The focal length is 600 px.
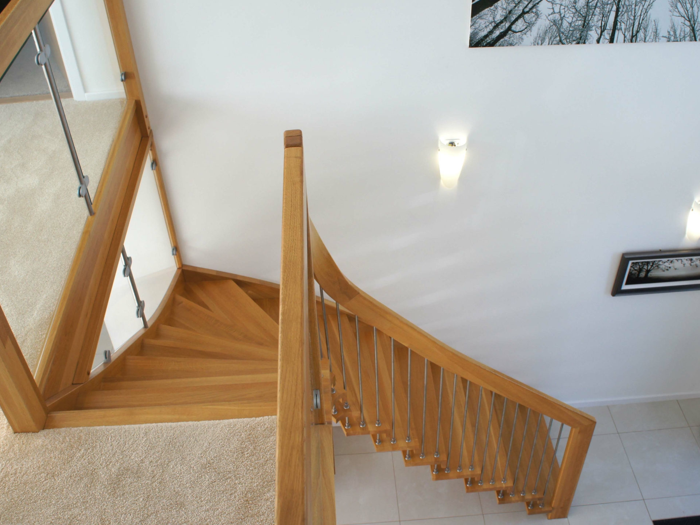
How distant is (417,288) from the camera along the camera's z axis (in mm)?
4521

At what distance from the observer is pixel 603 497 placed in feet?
15.1

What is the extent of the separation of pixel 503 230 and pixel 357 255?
3.44 ft

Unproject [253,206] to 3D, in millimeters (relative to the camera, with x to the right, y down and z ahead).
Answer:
(-651, -382, 4041)

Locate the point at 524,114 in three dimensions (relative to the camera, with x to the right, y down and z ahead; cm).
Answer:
(109, -92, 375)

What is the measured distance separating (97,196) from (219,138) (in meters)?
1.07

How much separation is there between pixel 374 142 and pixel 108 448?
2478mm

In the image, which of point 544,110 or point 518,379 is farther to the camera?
point 518,379

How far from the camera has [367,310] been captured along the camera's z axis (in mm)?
3103

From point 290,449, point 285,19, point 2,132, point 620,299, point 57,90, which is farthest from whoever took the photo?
point 620,299

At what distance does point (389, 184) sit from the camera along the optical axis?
157 inches

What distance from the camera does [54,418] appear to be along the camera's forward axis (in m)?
2.05

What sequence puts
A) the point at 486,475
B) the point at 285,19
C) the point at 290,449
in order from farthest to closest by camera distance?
the point at 486,475, the point at 285,19, the point at 290,449

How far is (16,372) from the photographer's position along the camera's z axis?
1.88m

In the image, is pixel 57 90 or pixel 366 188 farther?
pixel 366 188

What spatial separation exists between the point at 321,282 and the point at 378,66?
4.72ft

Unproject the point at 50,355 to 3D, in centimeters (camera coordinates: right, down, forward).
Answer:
(-114, 35, 226)

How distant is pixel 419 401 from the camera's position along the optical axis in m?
3.85

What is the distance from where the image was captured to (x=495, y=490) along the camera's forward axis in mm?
4068

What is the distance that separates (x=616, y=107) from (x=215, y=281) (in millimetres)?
2920

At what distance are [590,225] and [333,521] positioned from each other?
3.11 meters

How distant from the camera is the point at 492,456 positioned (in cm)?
405

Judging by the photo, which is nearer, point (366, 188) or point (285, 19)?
point (285, 19)
